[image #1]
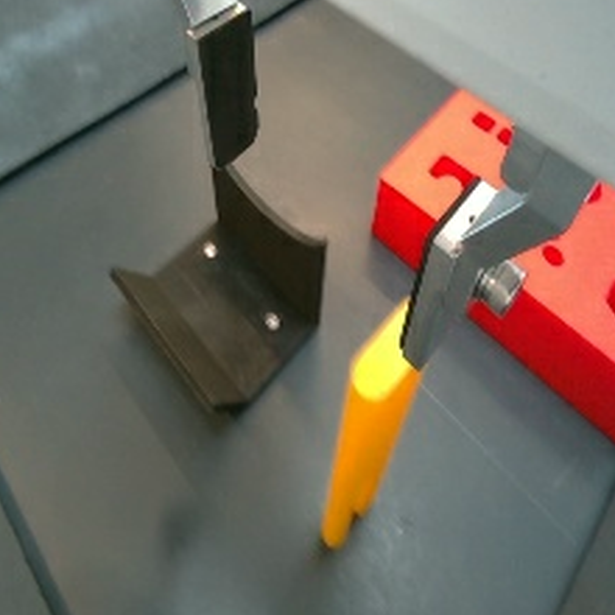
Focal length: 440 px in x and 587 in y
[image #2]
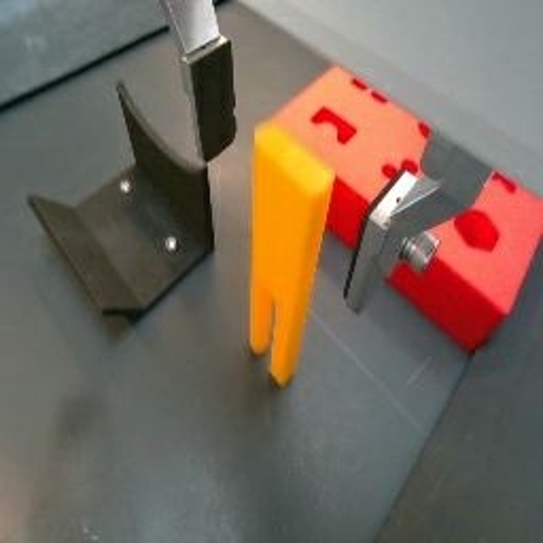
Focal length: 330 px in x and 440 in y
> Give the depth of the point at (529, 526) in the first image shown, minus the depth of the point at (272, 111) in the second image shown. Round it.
-12 centimetres
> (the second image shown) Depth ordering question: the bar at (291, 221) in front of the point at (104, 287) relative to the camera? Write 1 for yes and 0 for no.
1
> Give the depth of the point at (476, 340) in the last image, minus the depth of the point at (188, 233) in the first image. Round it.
-12 centimetres
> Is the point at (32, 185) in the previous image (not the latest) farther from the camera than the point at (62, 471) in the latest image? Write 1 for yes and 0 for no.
1
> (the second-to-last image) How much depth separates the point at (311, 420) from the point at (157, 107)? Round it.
15 centimetres
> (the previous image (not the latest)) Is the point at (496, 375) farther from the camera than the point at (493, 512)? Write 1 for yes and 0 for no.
1
